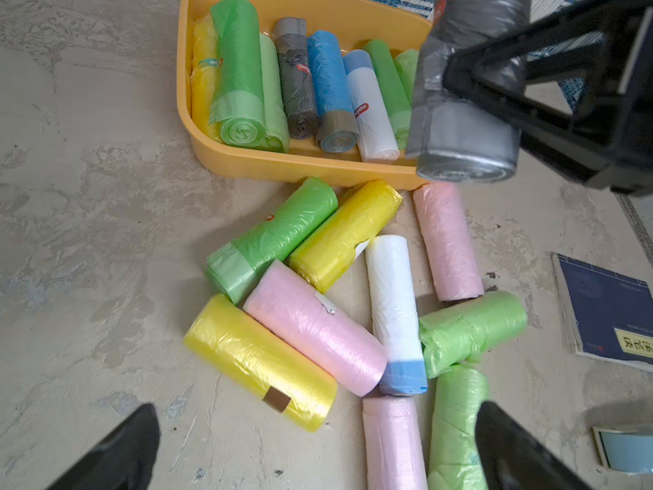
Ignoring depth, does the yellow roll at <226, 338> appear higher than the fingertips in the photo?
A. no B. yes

B

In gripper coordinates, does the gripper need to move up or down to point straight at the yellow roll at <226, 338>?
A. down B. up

A

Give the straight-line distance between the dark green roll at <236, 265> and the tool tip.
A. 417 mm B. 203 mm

B

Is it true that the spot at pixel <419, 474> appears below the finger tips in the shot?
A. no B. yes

B

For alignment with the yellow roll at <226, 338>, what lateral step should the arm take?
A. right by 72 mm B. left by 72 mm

B

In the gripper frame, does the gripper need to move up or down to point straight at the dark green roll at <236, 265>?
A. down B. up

A

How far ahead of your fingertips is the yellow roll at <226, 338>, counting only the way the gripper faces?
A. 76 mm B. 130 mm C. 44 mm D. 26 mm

B

